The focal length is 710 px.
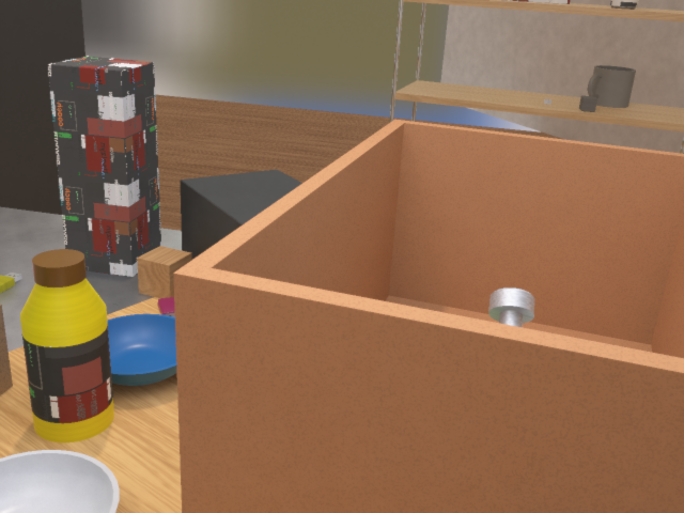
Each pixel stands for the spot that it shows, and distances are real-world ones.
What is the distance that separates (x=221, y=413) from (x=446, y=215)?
14.59 inches

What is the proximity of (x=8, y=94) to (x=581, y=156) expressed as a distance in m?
1.45

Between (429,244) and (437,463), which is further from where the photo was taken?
(429,244)

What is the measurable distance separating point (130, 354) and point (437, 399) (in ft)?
1.12

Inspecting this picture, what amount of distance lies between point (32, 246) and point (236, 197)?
0.885ft

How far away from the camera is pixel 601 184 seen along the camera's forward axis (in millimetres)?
587

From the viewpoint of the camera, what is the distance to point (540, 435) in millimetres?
269

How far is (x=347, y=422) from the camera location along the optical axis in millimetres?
295

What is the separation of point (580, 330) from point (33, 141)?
151.8 centimetres

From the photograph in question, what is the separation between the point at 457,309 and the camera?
0.66 metres

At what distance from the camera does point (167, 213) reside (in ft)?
9.03

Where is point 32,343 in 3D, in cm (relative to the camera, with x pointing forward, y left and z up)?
(43.1, 18.8, -5.3)

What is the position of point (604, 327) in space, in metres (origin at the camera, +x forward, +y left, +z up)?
(0.627, -0.232, -0.063)

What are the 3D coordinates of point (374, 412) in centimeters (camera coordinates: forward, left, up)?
(28.9, -1.3, -6.3)

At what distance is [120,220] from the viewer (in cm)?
67.5

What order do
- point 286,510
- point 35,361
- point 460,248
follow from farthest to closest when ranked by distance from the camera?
point 460,248, point 35,361, point 286,510

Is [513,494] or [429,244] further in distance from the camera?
[429,244]

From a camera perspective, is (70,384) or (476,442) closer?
(476,442)

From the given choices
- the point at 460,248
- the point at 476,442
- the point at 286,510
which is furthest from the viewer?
the point at 460,248

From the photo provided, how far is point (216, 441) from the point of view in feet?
1.05

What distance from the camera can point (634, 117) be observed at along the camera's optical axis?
4.996 ft

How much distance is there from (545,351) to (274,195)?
16.47 inches

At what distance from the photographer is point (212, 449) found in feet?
1.06
